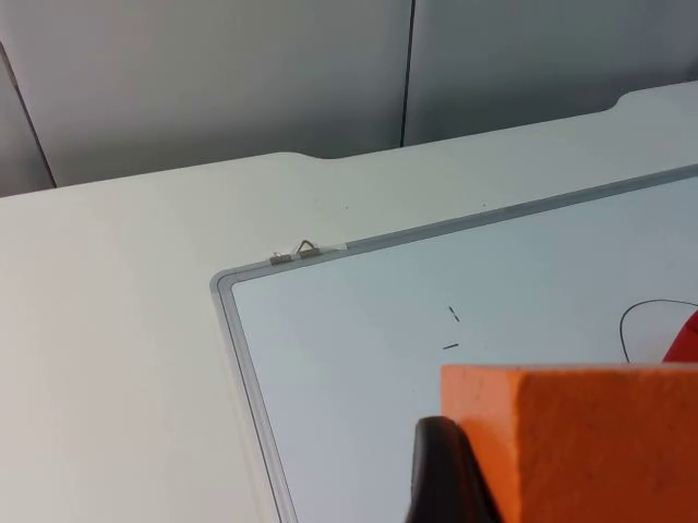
Q1. What depth would a depth sensor at the camera report for the orange cube at (578, 441)?
A1. 92 millimetres

Q2. What depth would a depth sensor at the camera report for point (336, 142)?
A2. 792 millimetres

Q3. What depth would a depth sensor at the camera report for point (106, 484)?
A3. 452 millimetres

Q4. What depth would a depth sensor at the camera report for point (299, 260)?
A4. 600 millimetres

Q5. What depth would a depth sensor at the camera report for point (286, 96)?
A5. 733 millimetres

Q6. What depth would a depth sensor at the camera report for point (251, 98)?
A6. 724 millimetres

